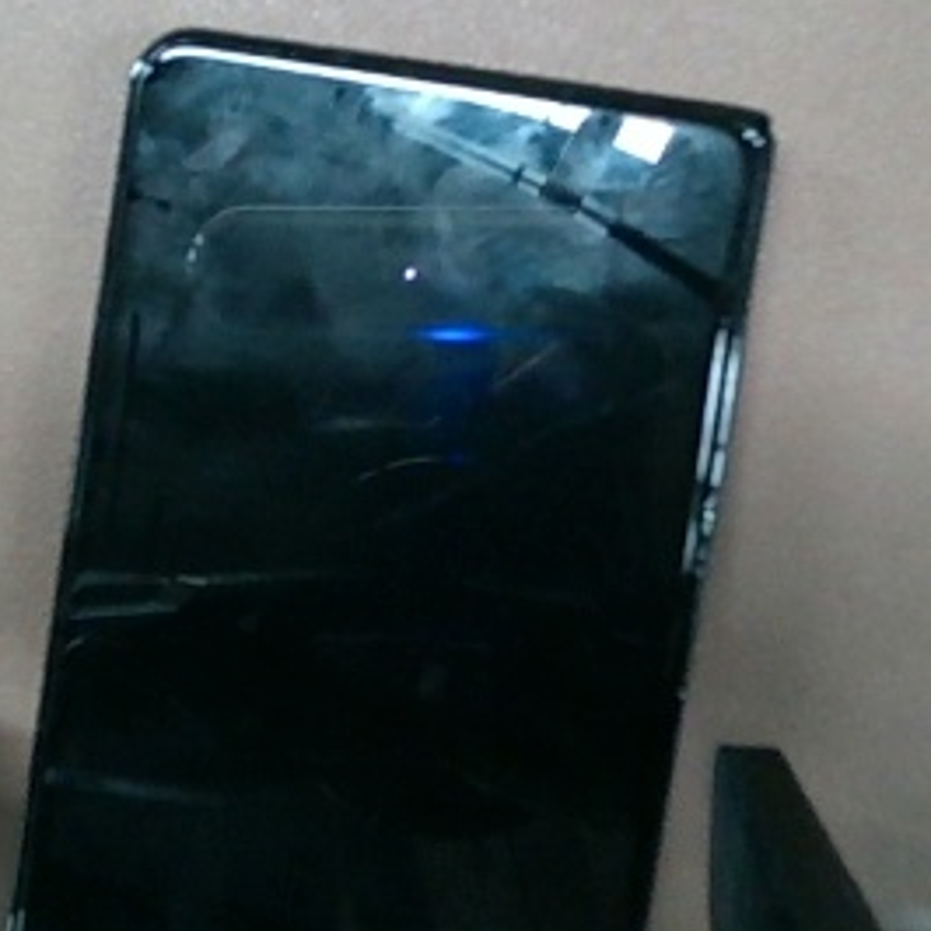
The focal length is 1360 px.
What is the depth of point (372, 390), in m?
0.15
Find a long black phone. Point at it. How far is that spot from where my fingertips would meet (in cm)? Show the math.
Where the fingertips would meet: pixel (325, 778), depth ~ 16.4 cm
Long black phone: pixel (390, 631), depth ~ 15.1 cm
Ahead = object depth - fingertip depth = 15.1 - 16.4 = -1.3 cm
Right of the fingertips ~ 0.8 cm
Down from the fingertips ~ -2.1 cm
Total distance = sqrt(ahead**2 + right**2 + down**2) = sqrt((-1.3)**2 + 0.8**2 + (-2.1)**2) = 2.6 cm
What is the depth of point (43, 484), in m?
0.16
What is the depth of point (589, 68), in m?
0.16
